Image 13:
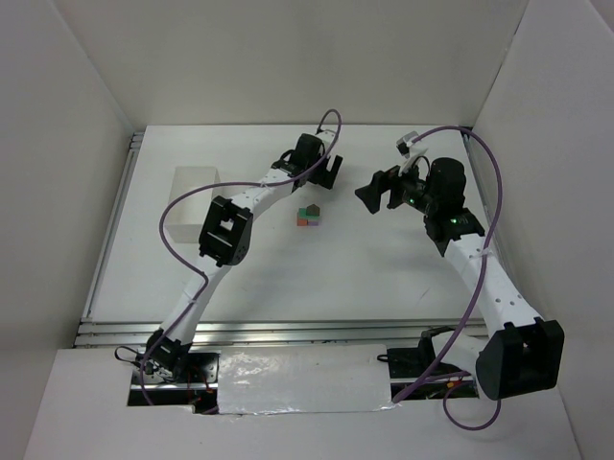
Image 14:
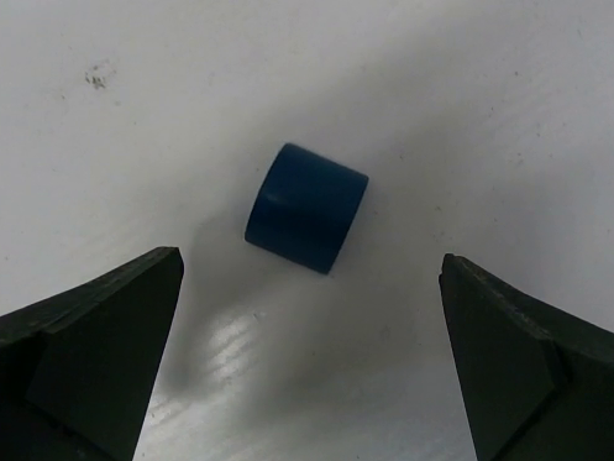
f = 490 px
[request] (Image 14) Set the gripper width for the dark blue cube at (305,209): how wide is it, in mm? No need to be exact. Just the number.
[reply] 30
